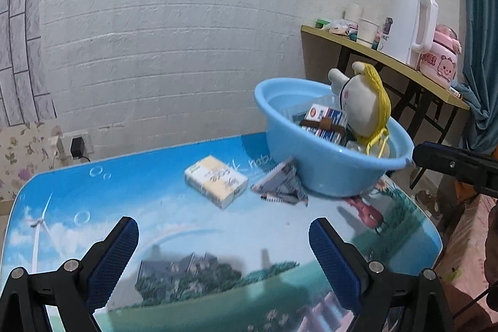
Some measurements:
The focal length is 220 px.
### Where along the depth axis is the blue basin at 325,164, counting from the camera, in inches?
9 inches.

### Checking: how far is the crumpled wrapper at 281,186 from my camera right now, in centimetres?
25 centimetres.

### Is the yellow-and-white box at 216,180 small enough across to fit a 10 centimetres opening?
Yes.

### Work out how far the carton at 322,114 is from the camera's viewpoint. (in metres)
0.25 metres.

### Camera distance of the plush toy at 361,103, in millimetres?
213 millimetres.

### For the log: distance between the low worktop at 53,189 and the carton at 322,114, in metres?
0.37 metres.

